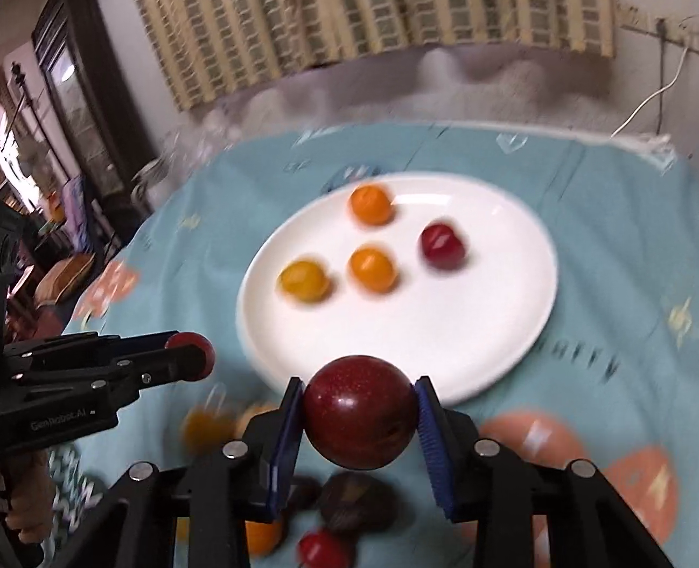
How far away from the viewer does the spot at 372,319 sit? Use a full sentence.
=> From where the picture was taken, the spot at 372,319 is about 25.4 centimeters away.
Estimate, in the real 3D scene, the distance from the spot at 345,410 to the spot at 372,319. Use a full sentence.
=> The 3D distance between the spot at 345,410 and the spot at 372,319 comes to 15.8 centimeters.
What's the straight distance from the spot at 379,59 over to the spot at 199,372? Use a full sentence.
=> The distance separating the spot at 379,59 and the spot at 199,372 is roughly 98.2 centimeters.
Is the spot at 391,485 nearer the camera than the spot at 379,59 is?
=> yep
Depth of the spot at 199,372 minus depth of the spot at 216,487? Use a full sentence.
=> How much farther the spot at 199,372 is than the spot at 216,487 from the camera: 10.8 centimeters.
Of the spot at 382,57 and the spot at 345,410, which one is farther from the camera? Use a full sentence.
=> In this photo, of the spot at 345,410 and the spot at 382,57, the more distant one is the spot at 382,57.
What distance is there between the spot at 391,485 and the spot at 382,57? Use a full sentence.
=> As the crow flies, the spot at 391,485 to the spot at 382,57 is 101.9 centimeters.
